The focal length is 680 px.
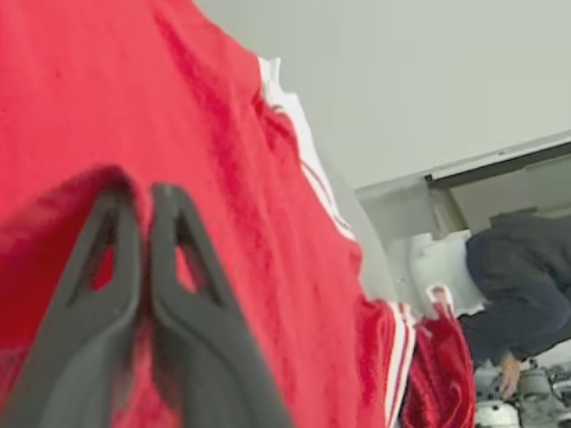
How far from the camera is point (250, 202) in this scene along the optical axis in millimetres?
338

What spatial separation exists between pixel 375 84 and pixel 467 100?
0.161 metres

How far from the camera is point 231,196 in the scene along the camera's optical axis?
0.329m

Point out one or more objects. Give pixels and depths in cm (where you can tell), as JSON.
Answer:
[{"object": "person", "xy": [567, 282]}, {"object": "garment", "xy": [11, 110], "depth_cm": 18.4}]

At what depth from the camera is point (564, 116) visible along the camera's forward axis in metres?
1.180

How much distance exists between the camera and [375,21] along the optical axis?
92.3cm

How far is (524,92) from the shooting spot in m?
1.114

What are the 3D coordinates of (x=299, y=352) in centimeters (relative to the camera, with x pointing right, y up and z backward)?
(0.7, -6.7, -34.8)

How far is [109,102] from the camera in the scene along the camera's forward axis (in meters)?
0.239

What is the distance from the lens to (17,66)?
192 millimetres

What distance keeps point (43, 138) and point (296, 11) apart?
732mm

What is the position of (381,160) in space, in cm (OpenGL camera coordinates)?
(16.1, 9.6, -121.6)

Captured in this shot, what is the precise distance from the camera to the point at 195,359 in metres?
0.080

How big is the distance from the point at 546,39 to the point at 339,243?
68.2 cm
